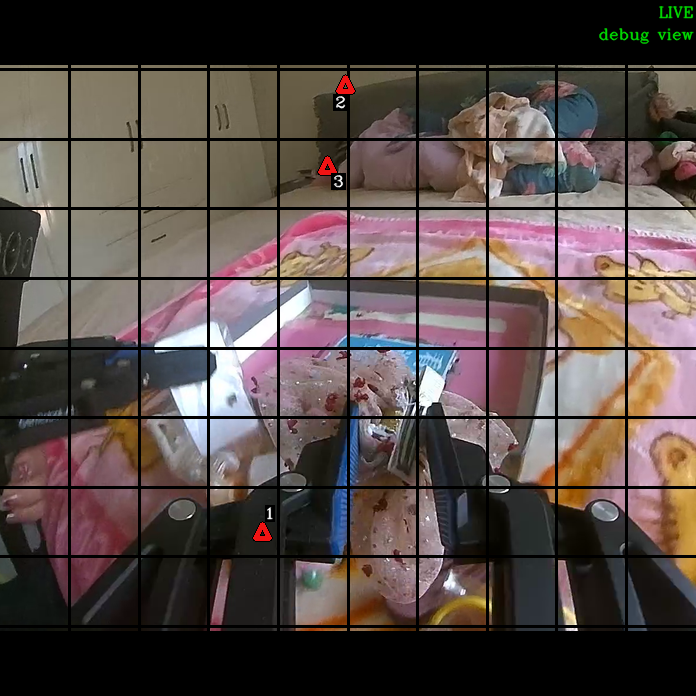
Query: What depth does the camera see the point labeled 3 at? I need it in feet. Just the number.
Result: 7
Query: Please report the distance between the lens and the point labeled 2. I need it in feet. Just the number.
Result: 7
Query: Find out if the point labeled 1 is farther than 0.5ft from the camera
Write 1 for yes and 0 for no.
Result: 0
